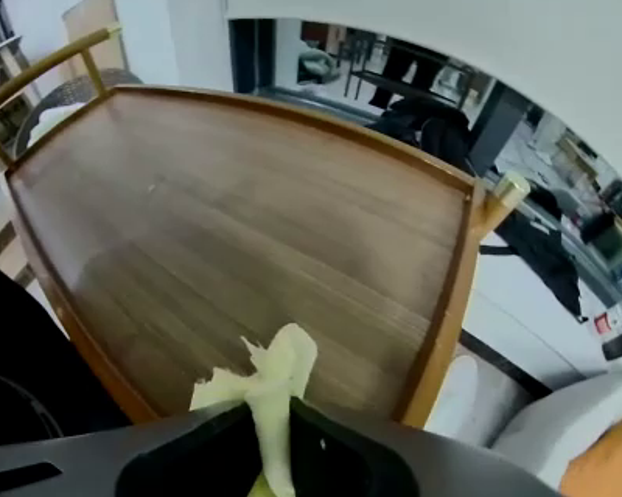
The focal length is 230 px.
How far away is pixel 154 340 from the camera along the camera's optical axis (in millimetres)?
127

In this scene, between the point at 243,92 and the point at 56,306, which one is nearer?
the point at 56,306

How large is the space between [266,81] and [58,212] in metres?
1.095

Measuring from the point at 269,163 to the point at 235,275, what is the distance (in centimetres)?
12.5

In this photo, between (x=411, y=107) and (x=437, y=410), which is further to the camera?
(x=411, y=107)

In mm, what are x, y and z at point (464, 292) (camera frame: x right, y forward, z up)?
(113, 160, -29)

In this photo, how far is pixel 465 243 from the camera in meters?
0.184

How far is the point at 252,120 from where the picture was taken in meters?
0.273

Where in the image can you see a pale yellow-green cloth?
(272, 384)

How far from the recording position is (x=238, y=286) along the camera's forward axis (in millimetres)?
155

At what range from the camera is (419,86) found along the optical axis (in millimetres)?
1337

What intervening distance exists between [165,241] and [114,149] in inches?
7.96

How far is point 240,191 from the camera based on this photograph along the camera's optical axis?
0.672ft

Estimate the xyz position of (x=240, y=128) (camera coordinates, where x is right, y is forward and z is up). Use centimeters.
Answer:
(-8.0, 26.3, 14.6)

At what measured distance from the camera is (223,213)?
7.45 inches

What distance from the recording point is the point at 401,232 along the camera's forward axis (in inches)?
7.58

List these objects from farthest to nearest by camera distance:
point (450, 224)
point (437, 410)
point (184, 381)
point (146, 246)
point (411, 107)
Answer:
1. point (411, 107)
2. point (437, 410)
3. point (450, 224)
4. point (146, 246)
5. point (184, 381)

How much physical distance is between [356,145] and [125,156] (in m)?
0.275
